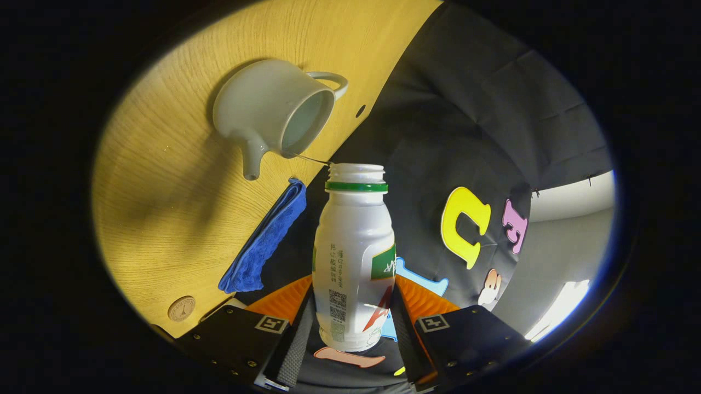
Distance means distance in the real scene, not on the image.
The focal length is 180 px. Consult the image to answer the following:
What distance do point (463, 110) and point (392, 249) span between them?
77.4 cm

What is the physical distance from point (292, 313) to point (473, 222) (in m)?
0.744

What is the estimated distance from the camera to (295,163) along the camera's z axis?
14.87 inches

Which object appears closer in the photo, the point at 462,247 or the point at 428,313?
the point at 428,313

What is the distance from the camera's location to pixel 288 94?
87 mm

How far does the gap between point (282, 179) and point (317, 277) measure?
0.313m

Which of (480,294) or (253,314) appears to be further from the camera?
(480,294)

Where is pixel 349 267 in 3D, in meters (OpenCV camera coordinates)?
(-0.001, 0.041, 0.089)

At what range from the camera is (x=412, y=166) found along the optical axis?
61.4 cm

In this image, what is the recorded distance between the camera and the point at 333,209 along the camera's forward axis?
0.321 ft

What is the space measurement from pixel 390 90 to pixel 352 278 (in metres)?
0.716

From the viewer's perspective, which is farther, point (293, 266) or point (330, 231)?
point (293, 266)

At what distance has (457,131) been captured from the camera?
559 mm

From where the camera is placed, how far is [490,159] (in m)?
0.576

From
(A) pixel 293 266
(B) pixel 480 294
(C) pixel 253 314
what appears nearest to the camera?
(C) pixel 253 314

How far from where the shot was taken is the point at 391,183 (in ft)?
1.899

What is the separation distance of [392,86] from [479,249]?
0.840 metres

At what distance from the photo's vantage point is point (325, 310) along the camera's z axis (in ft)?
0.335

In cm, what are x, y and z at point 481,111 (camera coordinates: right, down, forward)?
(58.1, -45.4, 51.3)

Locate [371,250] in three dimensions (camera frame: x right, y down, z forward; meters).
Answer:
(0.011, 0.030, 0.090)

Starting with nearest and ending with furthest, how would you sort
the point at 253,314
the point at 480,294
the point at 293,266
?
the point at 253,314, the point at 293,266, the point at 480,294

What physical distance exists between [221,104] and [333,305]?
0.590 feet

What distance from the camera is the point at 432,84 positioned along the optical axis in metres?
0.506
